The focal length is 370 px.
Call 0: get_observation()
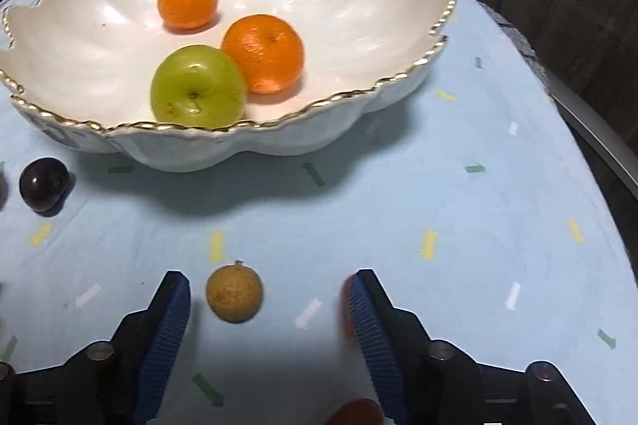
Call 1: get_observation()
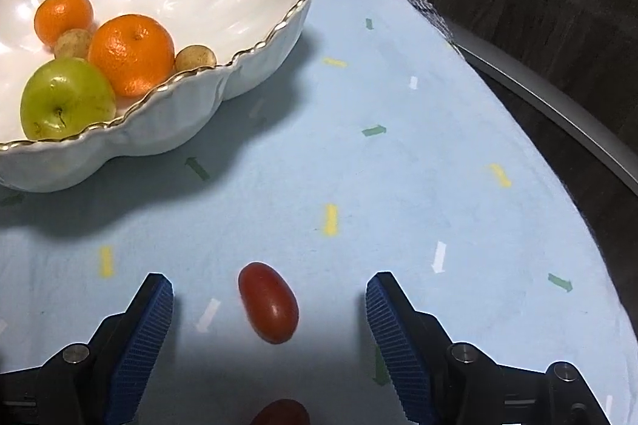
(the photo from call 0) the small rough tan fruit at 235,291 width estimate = 2.3 centimeters.
